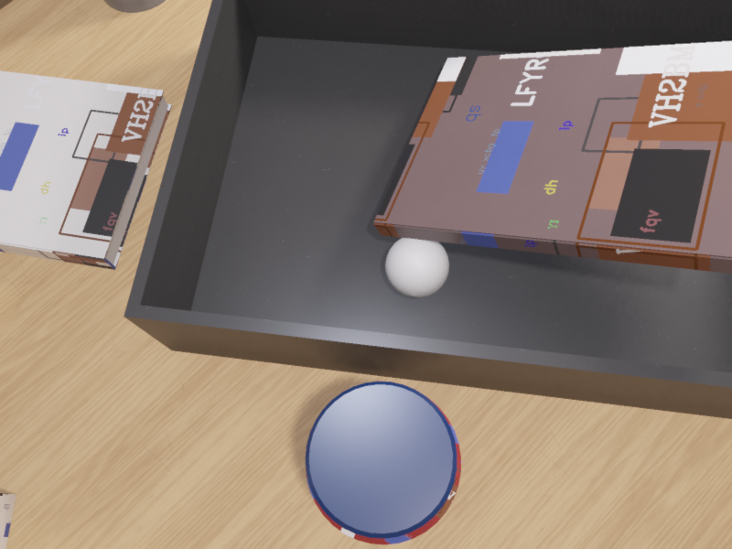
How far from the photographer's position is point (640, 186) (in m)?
0.336

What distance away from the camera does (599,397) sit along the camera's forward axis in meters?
0.378

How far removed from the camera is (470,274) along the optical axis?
424mm

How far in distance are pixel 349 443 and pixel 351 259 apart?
0.172 metres

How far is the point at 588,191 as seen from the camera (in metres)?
0.347

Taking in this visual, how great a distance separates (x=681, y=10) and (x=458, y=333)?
0.257 m

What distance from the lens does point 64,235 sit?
1.440 ft

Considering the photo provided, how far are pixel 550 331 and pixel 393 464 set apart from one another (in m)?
0.170

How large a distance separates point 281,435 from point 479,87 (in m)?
0.255

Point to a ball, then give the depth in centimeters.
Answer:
(416, 266), 38.8 centimeters

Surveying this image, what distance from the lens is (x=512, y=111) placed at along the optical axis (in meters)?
0.401

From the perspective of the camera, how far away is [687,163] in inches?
13.04

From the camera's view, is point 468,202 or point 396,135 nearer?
point 468,202

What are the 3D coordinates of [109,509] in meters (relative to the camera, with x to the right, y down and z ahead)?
(-0.154, 0.141, 0.391)

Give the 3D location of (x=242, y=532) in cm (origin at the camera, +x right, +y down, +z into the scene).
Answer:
(-7.2, 15.0, 38.1)

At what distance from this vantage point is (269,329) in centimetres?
34.5

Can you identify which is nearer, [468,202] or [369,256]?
[468,202]

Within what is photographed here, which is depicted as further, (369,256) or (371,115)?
(371,115)

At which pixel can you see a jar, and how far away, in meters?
[382,463], 0.280 meters
